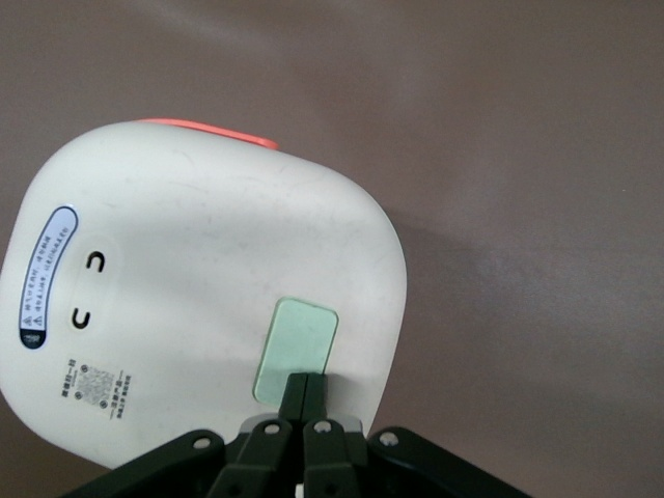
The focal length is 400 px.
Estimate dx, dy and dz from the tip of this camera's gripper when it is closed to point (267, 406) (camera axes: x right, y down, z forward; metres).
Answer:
(-0.019, 0.013, 0.013)

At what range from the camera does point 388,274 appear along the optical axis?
0.17 meters

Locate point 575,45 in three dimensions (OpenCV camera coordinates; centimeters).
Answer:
(19.4, -16.7, 32.2)

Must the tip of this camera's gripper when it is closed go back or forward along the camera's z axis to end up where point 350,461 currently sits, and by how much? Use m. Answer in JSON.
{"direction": "back", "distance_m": 0.061}

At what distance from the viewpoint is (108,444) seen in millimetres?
176

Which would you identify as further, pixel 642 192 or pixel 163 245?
pixel 642 192

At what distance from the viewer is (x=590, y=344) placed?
0.32m

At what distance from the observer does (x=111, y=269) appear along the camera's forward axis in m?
0.17

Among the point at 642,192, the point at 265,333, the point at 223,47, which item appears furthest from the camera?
the point at 223,47

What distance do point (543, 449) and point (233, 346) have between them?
11.15 inches

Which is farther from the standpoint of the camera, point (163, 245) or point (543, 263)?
point (543, 263)

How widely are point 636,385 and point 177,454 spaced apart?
1.162ft

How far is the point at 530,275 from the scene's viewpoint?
32.2 centimetres

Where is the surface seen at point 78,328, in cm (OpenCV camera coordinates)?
(-11.5, 3.5, 17.6)

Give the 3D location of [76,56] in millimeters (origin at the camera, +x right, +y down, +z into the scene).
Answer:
(-239, -177, 363)

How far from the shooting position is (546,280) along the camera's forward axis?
0.32 m

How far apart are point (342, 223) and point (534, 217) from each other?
0.731 ft

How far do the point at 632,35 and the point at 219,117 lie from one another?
1.137 feet

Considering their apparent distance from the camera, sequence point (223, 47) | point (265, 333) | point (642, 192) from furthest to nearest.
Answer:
point (223, 47), point (642, 192), point (265, 333)

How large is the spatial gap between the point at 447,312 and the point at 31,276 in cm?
27.6

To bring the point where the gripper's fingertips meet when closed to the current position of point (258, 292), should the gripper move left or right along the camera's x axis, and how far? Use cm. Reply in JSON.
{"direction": "left", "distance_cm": 2.3}

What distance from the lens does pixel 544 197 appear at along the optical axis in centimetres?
32.3

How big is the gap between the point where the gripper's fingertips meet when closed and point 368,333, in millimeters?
32

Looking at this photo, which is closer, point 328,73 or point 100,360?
point 100,360

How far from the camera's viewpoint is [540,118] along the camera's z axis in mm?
324

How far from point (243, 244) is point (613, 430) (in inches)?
12.97

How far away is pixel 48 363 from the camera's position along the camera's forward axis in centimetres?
17.7
